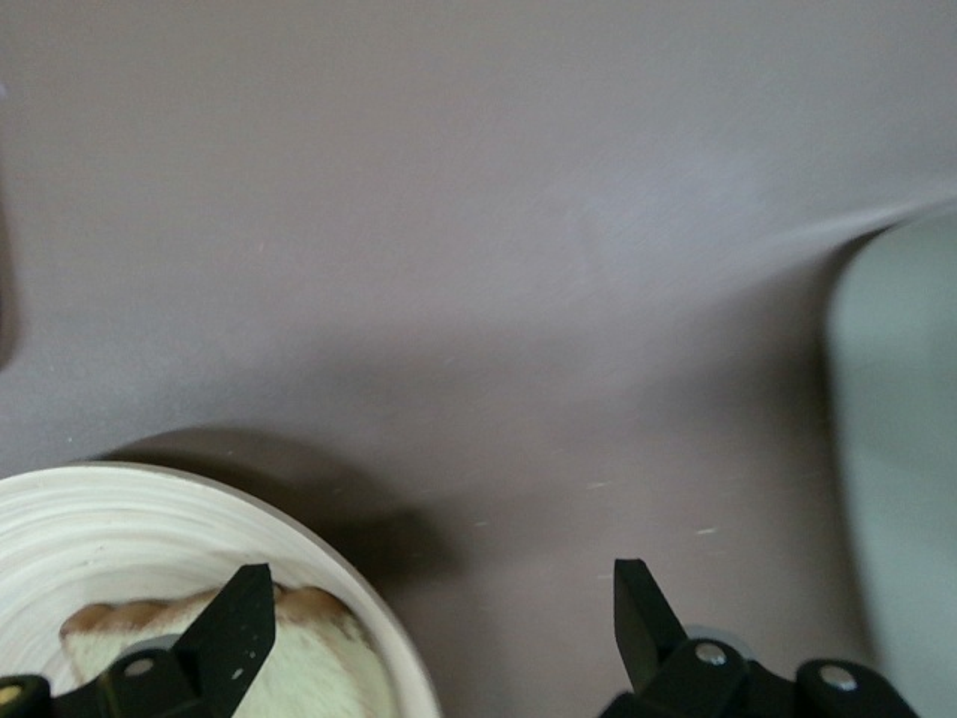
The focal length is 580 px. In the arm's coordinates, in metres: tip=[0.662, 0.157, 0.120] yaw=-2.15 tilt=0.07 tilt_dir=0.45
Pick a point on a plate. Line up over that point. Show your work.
Plate: pixel (105, 531)
Spot straight below the gripper: (473, 465)
Gap right in the picture ≈ -0.161 m
Gap up in the picture ≈ -0.020 m
Picture right, in the arm's axes = (cos(yaw), sin(yaw)) = (cos(-2.15), sin(-2.15)) = (-0.547, -0.837)
Picture up, in the arm's axes = (-sin(yaw), cos(yaw)) = (0.837, -0.547)
Move = gap right × picture right + gap up × picture up = -0.161 × (-0.547, -0.837) + (-0.020) × (0.837, -0.547) = (0.071, 0.146) m
New position = tip + move = (0.662, 0.157) + (0.071, 0.146) = (0.733, 0.303) m
Length of the move = √(0.071² + 0.146²) = 0.162 m
Already lined up (within 0.02 m)? 0.162 ≥ 0.02, so no
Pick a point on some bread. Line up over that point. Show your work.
Bread: pixel (323, 672)
Spot straight below the gripper: (473, 465)
Gap right in the picture ≈ -0.063 m
Gap up in the picture ≈ -0.079 m
Picture right, in the arm's axes = (cos(yaw), sin(yaw)) = (cos(-2.15), sin(-2.15)) = (-0.547, -0.837)
Picture up, in the arm's axes = (-sin(yaw), cos(yaw)) = (0.837, -0.547)
Move = gap right × picture right + gap up × picture up = -0.063 × (-0.547, -0.837) + (-0.079) × (0.837, -0.547) = (-0.032, 0.096) m
New position = tip + move = (0.662, 0.157) + (-0.032, 0.096) = (0.630, 0.253) m
Length of the move = √((-0.032)² + 0.096²) = 0.101 m
Already lined up (within 0.02 m)? 0.101 ≥ 0.02, so no
